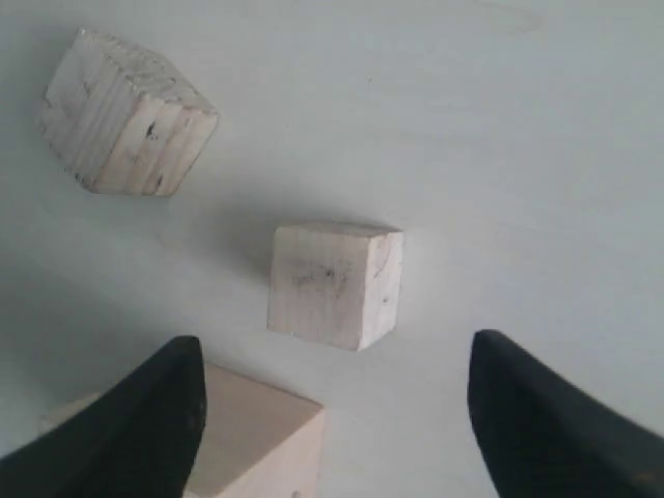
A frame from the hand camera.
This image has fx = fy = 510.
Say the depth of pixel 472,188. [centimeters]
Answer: approx. 19.7 cm
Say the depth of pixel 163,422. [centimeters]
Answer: approx. 9.5 cm
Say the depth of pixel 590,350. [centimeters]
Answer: approx. 18.0 cm
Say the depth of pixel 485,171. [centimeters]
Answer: approx. 19.5 cm
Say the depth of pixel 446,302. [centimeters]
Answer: approx. 20.3 cm
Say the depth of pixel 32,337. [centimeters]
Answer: approx. 32.1 cm
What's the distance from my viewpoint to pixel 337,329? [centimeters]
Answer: approx. 18.0 cm
